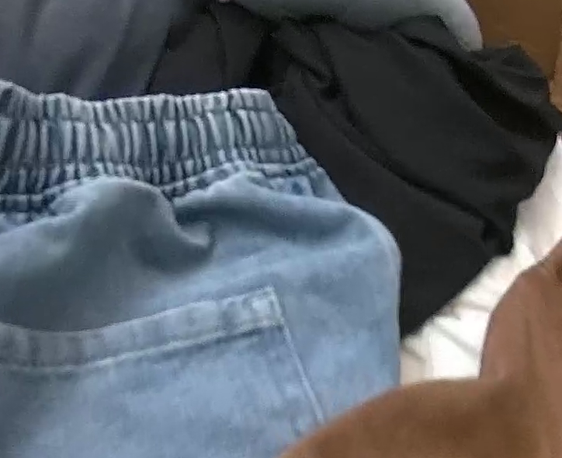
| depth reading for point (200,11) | 0.378 m |
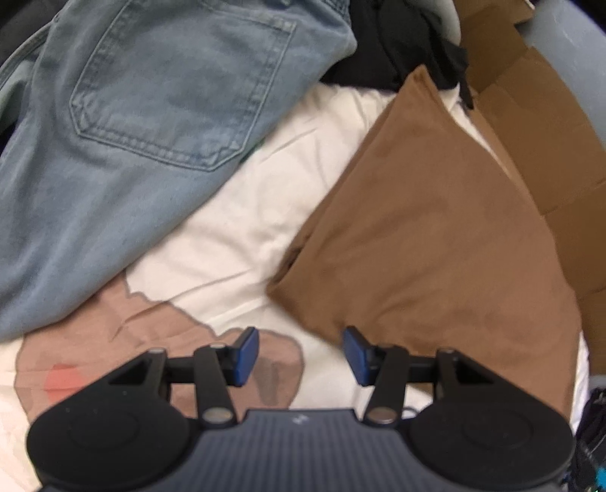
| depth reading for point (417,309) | 0.219 m |
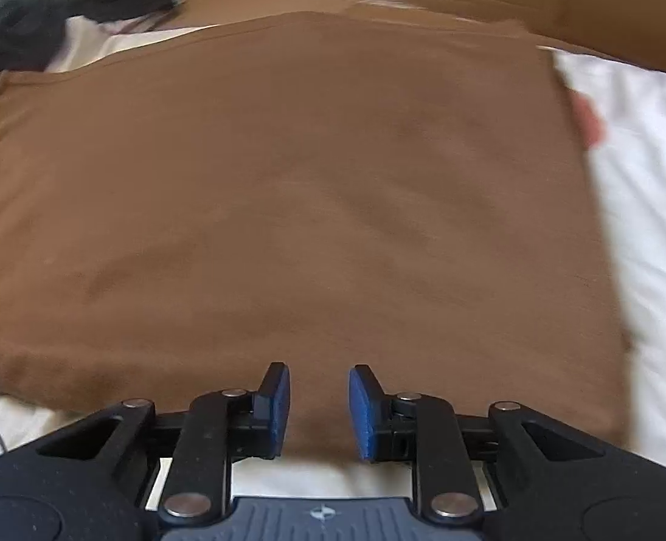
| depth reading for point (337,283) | 0.208 m |
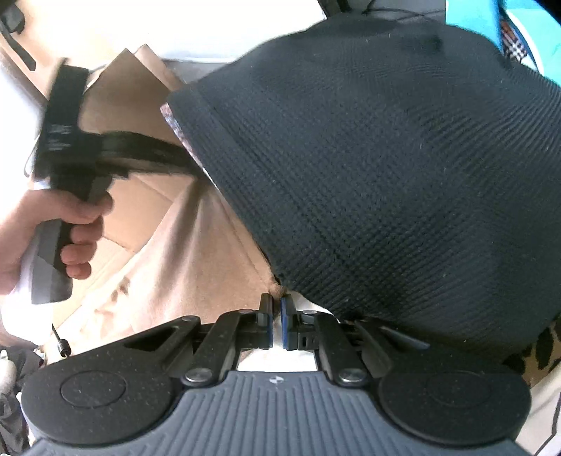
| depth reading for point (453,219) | 0.083 m |
